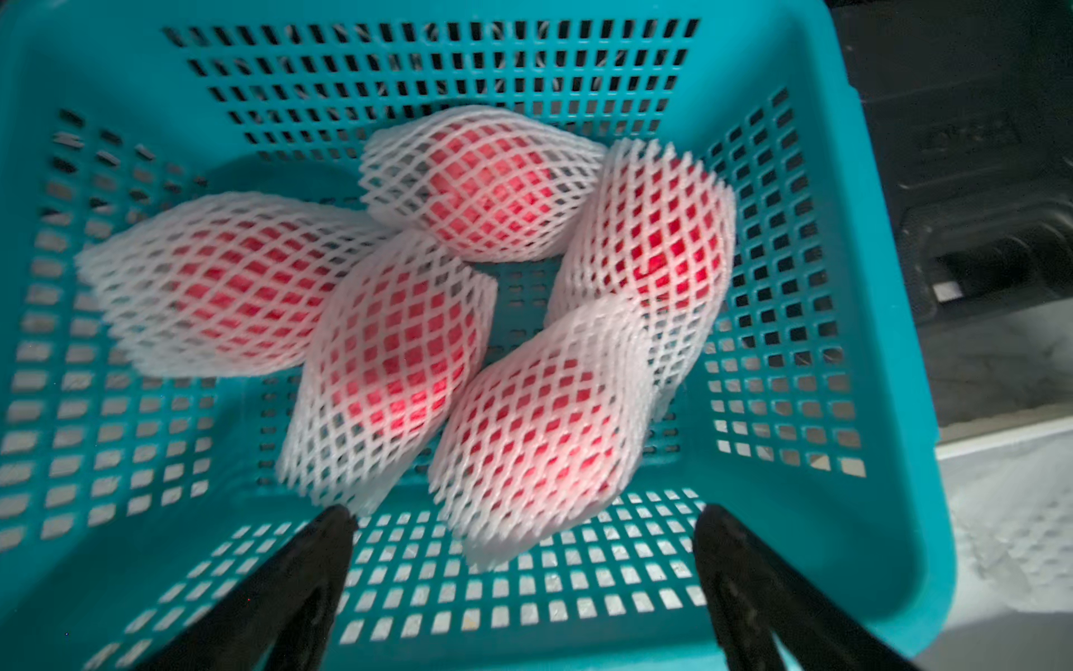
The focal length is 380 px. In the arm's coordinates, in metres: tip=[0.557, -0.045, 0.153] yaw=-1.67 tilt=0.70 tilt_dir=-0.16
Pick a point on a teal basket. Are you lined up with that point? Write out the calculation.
Teal basket: at (889, 290)
Spot straight below the gripper: (522, 485)
Gap right in the image ≈ 0.143 m
Gap up in the image ≈ 0.069 m
Image right, in the arm's axes = (cos(yaw), sin(yaw)) = (cos(-1.67), sin(-1.67)) = (-0.099, -0.995)
Image up, in the arm's axes = (-sin(yaw), cos(yaw)) = (0.995, -0.099)
Move = gap right × image right + gap up × image up = 0.143 × (-0.099, -0.995) + 0.069 × (0.995, -0.099) = (0.054, -0.149) m
New position = tip + move = (0.557, -0.045) + (0.054, -0.149) = (0.611, -0.194) m
Distance to move = √(0.054² + (-0.149)²) = 0.158 m
Lined up (within 0.02 m)? 0.158 ≥ 0.02, so no
